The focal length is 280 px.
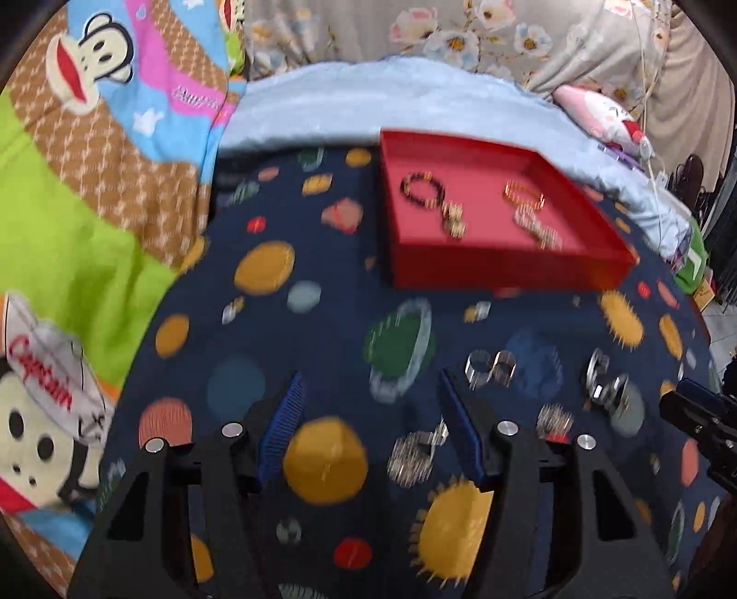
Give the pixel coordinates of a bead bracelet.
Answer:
[422,189]

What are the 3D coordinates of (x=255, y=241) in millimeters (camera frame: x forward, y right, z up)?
(247, -106, 55)

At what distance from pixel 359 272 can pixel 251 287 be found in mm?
87

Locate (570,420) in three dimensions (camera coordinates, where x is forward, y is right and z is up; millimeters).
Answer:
(146, 139, -84)

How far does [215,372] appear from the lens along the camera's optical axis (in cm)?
16.5

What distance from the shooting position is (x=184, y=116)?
32.7 cm

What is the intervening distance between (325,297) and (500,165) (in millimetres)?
330

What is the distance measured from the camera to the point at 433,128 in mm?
373

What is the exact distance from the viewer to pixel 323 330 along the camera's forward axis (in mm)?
189

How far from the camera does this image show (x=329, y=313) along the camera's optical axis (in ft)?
0.65

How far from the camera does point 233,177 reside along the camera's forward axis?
1.386 feet

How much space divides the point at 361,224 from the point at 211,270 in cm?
14.6

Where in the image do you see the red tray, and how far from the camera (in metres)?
[507, 272], 0.193 metres

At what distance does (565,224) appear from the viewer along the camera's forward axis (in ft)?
0.94

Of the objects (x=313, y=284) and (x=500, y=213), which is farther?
(x=500, y=213)

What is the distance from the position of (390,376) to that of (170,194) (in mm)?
343

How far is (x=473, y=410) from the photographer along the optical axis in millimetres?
85

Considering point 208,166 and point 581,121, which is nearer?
point 208,166

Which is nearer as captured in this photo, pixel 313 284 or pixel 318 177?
pixel 313 284
